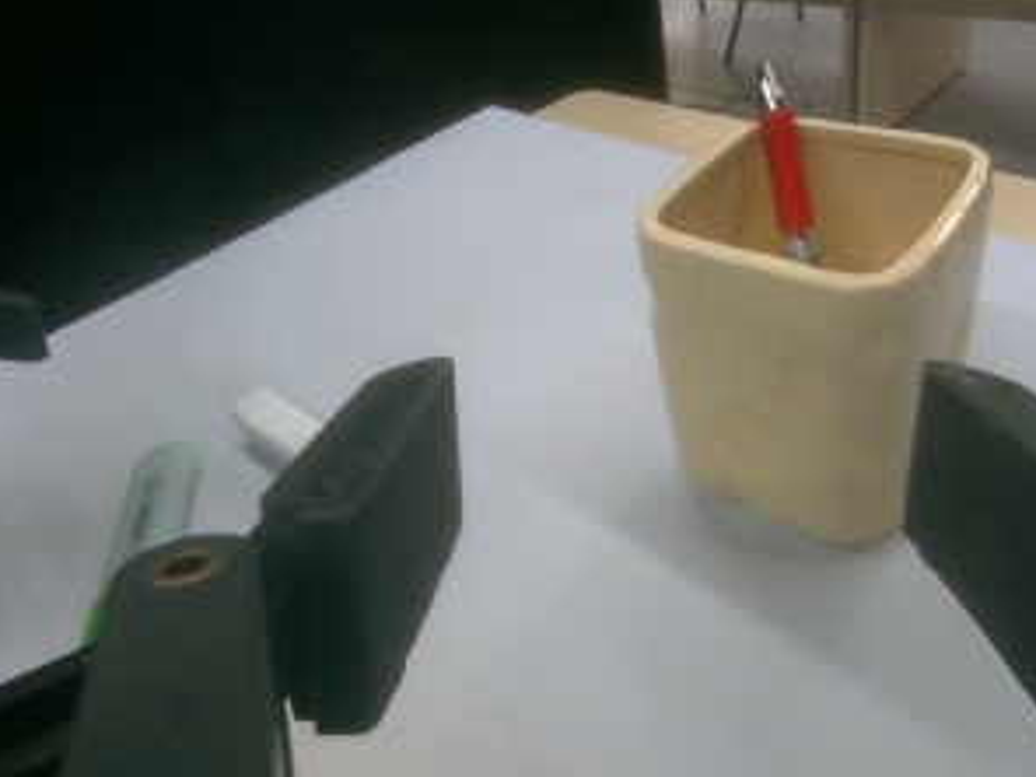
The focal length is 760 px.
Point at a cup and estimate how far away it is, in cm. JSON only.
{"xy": [820, 358], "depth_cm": 19.9}
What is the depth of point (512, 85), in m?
1.090
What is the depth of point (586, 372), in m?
0.344
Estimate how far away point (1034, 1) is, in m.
1.409
